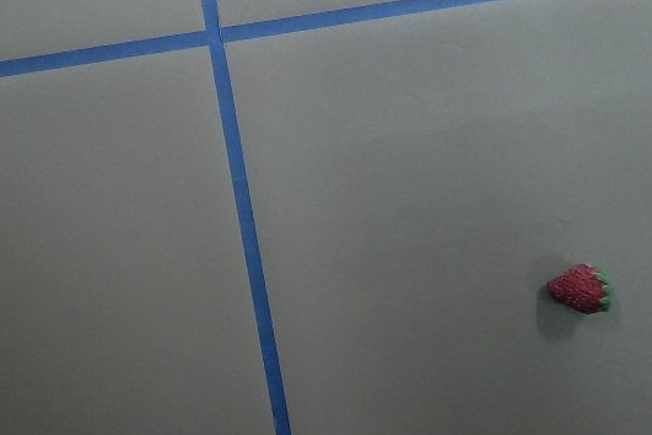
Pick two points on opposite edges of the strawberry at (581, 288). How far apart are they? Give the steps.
Real size ≈ 2.8 cm
Opposite edges: (572, 307), (592, 267)
Size in pixels = √((592 - 572)² + (307 - 267)²) = 45 px
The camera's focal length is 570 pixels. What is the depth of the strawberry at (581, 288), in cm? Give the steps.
Distance = focal length × real size / size in pixels = 570 × 2.8 / 45 = 35.5 cm
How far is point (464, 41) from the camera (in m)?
0.380
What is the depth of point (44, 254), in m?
0.360
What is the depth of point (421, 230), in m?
0.375
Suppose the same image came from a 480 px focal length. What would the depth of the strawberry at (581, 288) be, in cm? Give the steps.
Distance = focal length × real size / size in pixels = 480 × 2.8 / 45 = 29.9 cm
